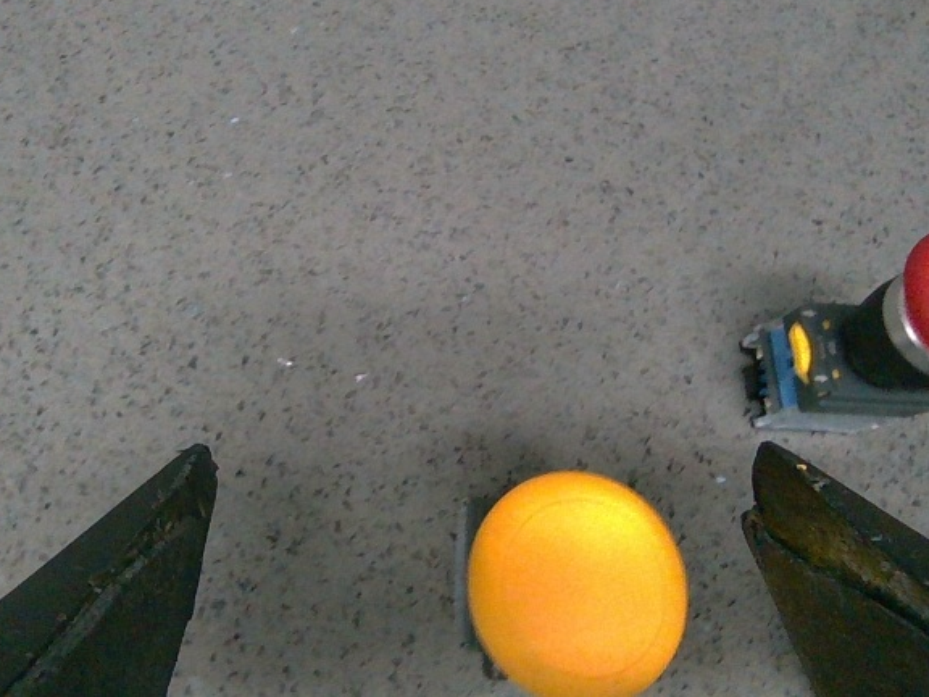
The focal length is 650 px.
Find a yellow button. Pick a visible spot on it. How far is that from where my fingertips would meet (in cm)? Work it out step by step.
Where the fingertips would meet: pixel (471, 455), depth ≈ 10.2 cm
Yellow button: pixel (578, 581), depth ≈ 10.5 cm
Ahead = object depth - fingertip depth = 10.5 - 10.2 = 0.3 cm
Right of the fingertips ≈ 1.8 cm
Down from the fingertips ≈ 2.2 cm
Straight-line distance = sqrt(ahead^2 + right^2 + down^2) = sqrt(0.3^2 + 1.8^2 + 2.2^2) = 2.9 cm
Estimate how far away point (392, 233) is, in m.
0.21
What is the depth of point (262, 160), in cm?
21.8
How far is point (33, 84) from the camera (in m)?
0.23
